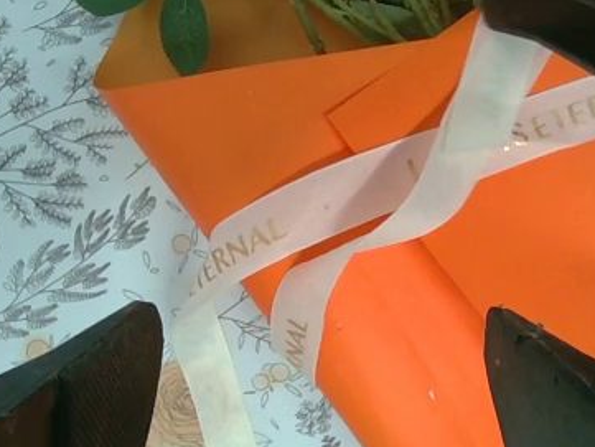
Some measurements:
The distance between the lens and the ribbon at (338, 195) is 9.4 in.
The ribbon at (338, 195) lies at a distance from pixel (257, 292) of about 2.1 in.
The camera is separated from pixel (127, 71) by 11.6 in.
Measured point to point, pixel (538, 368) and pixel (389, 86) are 6.2 in apart.
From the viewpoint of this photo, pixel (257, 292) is 10.3 in away.
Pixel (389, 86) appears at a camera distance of 9.7 in.
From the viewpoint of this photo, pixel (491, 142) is 9.5 in away.
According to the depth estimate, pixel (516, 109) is 9.4 in from the camera.
